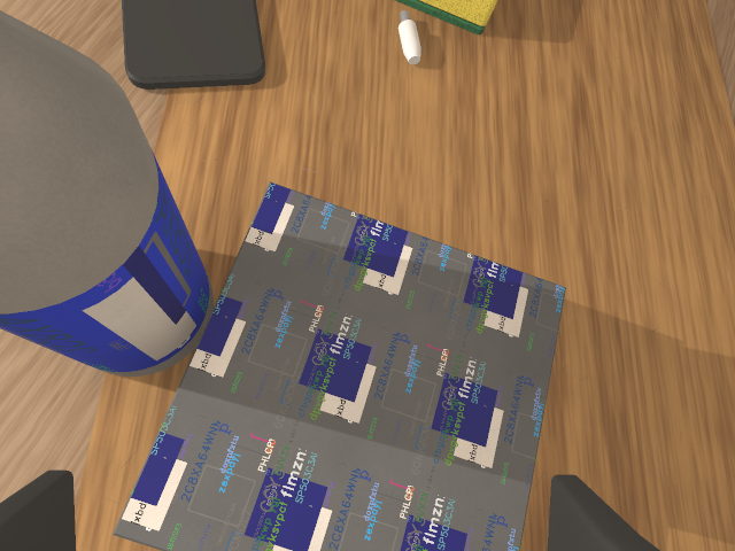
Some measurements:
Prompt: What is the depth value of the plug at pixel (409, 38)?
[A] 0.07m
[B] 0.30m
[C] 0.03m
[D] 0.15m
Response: [B] 0.30m

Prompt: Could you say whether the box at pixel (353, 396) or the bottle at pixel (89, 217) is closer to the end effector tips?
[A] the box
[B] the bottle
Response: [B] the bottle

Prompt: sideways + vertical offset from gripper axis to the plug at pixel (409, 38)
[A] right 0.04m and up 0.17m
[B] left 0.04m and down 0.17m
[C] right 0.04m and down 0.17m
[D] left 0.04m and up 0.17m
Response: [A] right 0.04m and up 0.17m

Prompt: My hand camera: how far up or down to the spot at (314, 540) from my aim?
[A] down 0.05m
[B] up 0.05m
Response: [A] down 0.05m

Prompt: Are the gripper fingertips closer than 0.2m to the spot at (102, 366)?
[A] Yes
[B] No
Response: [A] Yes

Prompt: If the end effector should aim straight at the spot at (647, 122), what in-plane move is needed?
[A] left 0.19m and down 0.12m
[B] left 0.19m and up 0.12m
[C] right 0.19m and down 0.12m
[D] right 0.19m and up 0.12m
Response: [D] right 0.19m and up 0.12m

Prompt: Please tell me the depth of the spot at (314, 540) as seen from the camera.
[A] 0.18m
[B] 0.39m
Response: [A] 0.18m

